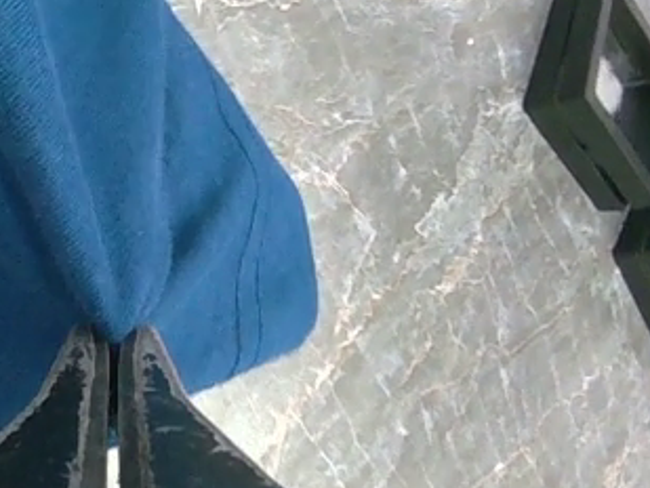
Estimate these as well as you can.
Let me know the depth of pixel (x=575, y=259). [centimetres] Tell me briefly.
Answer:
The camera is 37.9 cm from pixel (x=575, y=259).
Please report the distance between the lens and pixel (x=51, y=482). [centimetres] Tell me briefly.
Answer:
About 8.0 cm.
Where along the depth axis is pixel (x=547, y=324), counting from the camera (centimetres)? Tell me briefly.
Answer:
It's 36.0 cm away.
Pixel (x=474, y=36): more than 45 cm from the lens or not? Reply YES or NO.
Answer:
NO
